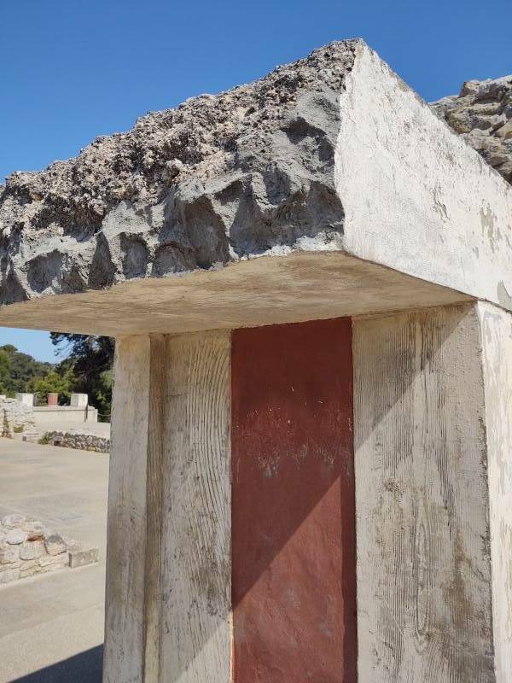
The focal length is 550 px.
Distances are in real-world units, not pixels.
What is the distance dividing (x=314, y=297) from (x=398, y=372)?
0.37m

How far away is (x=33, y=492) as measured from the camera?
33.4ft

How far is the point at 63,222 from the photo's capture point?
146cm

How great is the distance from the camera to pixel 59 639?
14.3ft

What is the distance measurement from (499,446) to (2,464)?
46.5 ft

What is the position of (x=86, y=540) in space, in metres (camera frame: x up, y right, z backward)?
(-2.55, -2.17, -7.05)

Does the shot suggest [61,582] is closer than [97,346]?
Yes

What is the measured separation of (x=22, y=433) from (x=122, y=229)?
20.9 metres

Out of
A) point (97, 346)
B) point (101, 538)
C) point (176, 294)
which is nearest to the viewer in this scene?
point (176, 294)

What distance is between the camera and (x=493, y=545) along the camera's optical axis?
1344 mm

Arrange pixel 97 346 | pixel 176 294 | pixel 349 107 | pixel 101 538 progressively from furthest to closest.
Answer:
pixel 97 346 → pixel 101 538 → pixel 176 294 → pixel 349 107

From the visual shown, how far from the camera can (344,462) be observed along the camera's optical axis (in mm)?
1621

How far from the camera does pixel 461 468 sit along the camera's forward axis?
1.38 m

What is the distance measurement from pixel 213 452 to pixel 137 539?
0.45 metres

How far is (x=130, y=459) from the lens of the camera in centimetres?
211

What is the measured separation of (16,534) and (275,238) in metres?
5.98

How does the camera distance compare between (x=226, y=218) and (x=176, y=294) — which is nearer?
(x=226, y=218)

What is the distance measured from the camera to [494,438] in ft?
4.60

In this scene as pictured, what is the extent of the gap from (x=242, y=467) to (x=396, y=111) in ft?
4.02

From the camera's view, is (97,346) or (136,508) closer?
(136,508)

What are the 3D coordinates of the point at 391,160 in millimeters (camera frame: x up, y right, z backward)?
(348, 259, -1058)

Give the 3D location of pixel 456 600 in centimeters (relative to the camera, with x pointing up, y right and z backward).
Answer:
(-64, 50, -136)

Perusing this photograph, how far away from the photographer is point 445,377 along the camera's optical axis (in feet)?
4.68
